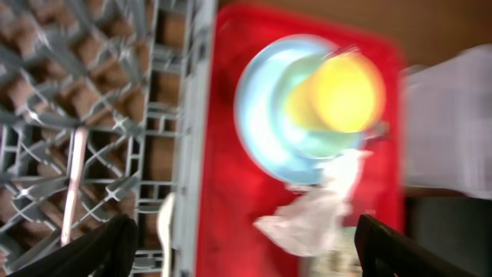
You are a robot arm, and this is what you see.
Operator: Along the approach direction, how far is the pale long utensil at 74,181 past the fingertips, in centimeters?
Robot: 10.7 centimeters
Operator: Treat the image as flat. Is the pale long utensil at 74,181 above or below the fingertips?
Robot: above
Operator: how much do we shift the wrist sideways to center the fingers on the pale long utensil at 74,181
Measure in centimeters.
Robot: 14.9 centimeters left
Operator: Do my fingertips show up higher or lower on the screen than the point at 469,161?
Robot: lower
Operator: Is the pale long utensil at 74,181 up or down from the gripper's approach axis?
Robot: down
